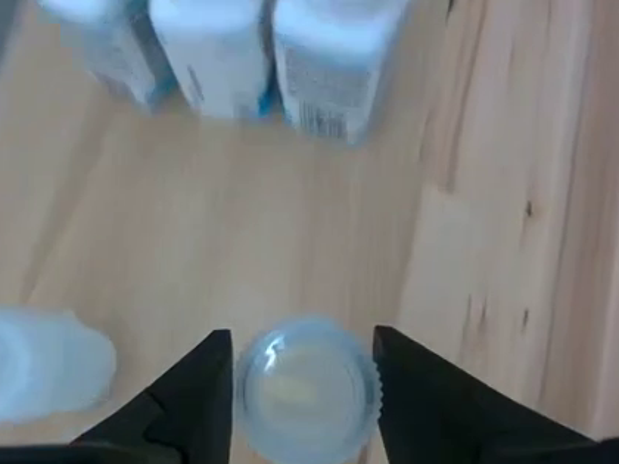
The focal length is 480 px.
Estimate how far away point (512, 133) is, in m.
0.34
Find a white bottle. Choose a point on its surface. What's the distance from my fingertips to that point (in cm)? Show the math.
Where the fingertips would meet: at (297, 354), depth ≈ 11.0 cm
White bottle: at (335, 34), depth ≈ 14.0 cm
Forward = object depth - fingertip depth = 14.0 - 11.0 = 3.0 cm
Right of the fingertips ≈ 1.4 cm
Down from the fingertips ≈ -8.9 cm
Straight-line distance = sqrt(forward^2 + right^2 + down^2) = sqrt(3.0^2 + 1.4^2 + (-8.9)^2) = 9.5 cm
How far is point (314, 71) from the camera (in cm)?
15.5
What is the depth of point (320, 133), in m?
0.19
